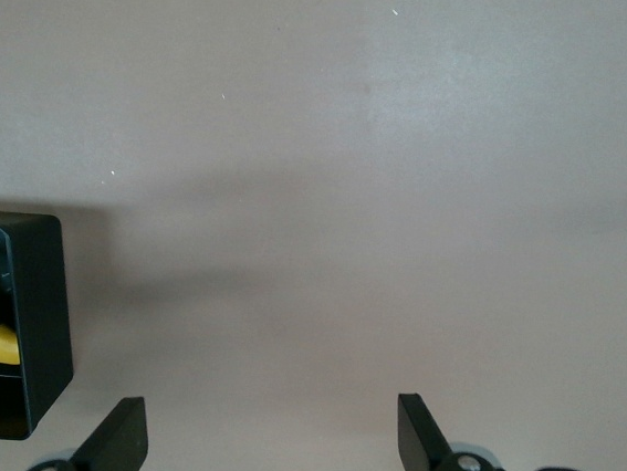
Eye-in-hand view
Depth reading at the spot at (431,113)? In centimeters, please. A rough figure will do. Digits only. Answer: 47
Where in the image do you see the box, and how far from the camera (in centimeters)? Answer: (39,323), 46 centimetres
